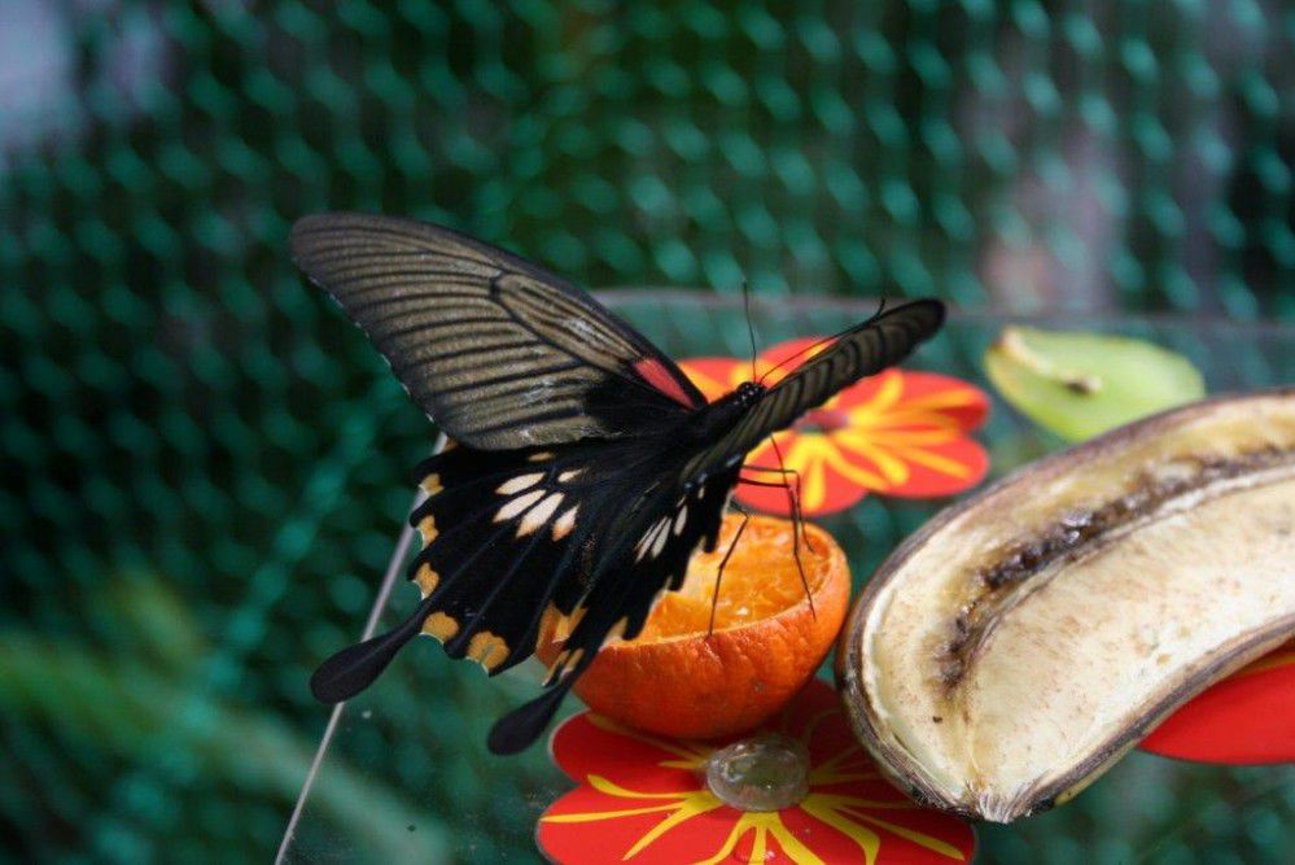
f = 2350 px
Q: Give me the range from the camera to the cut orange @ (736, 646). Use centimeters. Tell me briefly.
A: Around 43.3 centimeters.
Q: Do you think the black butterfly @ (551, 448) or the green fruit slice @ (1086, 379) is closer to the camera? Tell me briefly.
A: The black butterfly, it seems.
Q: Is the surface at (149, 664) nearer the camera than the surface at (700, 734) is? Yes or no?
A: no
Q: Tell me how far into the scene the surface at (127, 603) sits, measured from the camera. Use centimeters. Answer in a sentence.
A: I'd estimate 82.6 centimeters.
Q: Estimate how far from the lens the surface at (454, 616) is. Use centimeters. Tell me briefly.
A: Close to 44.6 centimeters.
